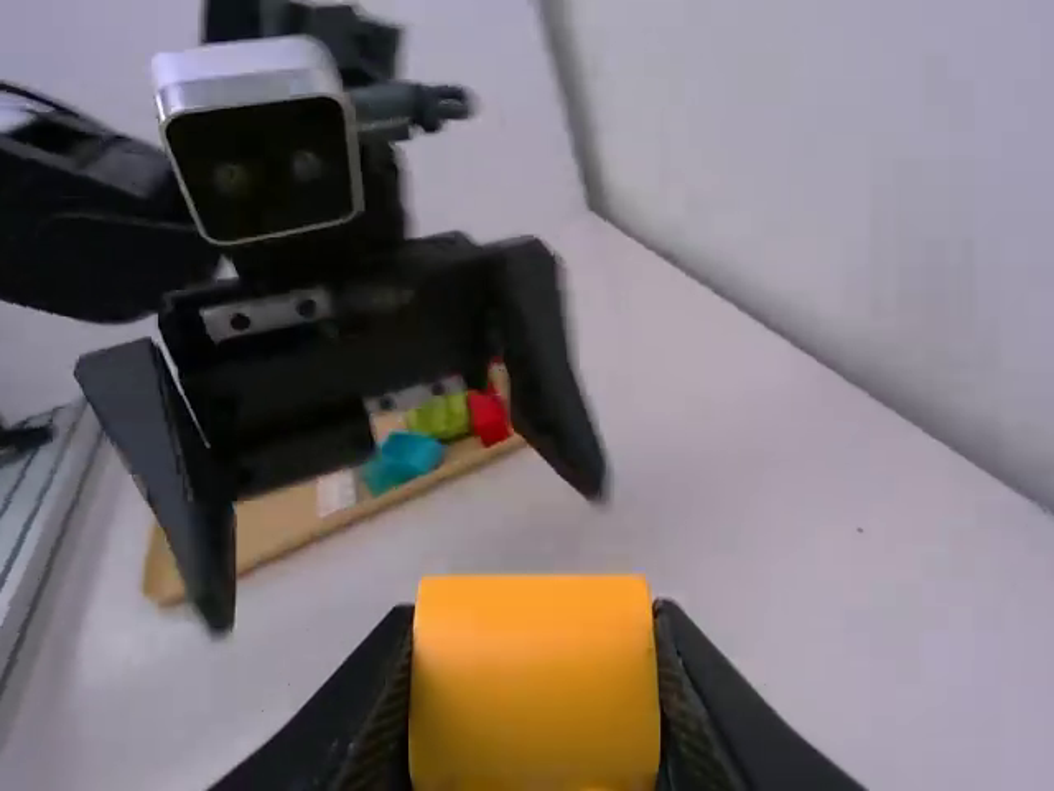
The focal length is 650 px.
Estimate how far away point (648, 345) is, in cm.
60.5
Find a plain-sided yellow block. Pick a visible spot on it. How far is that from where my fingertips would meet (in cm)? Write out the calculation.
Where the fingertips would meet: pixel (533, 639), depth ≈ 9.5 cm
Plain-sided yellow block: pixel (532, 684), depth ≈ 8.1 cm
Forward = object depth − fingertip depth = 8.1 − 9.5 = -1.4 cm
Right of the fingertips ≈ 0.0 cm
Down from the fingertips ≈ 0.0 cm
Total distance = √(forward² + right² + down²) = √((-1.4)² + 0.0² + 0.0²) = 1.4 cm
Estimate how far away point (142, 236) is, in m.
0.222
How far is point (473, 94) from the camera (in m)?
0.753
